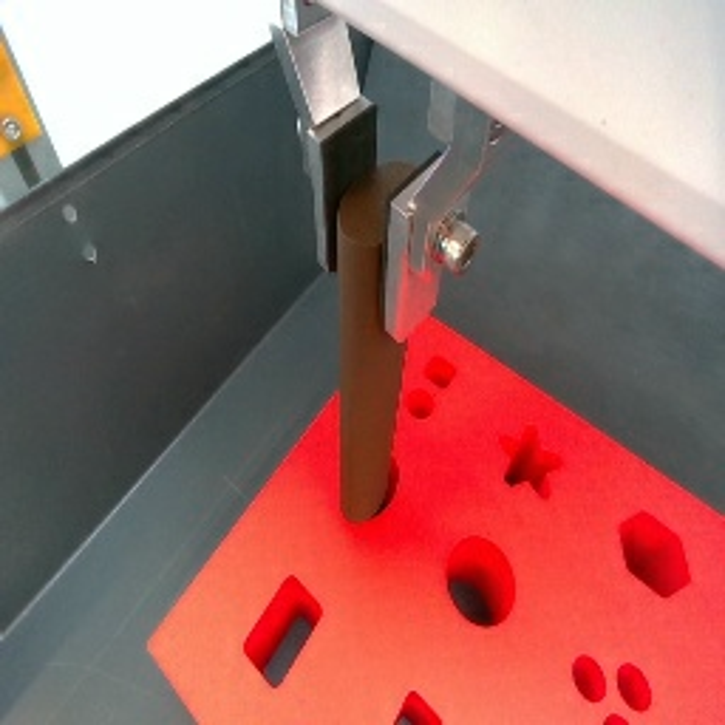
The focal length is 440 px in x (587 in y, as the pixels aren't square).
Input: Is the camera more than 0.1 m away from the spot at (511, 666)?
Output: yes
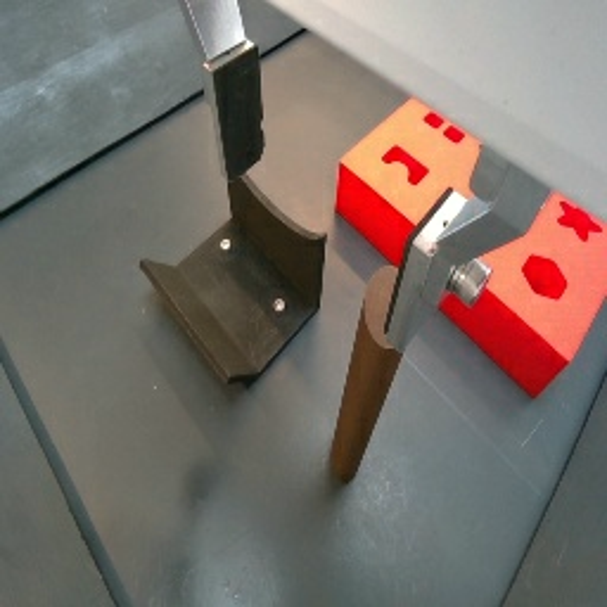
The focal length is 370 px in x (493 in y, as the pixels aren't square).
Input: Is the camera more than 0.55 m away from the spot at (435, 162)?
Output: no
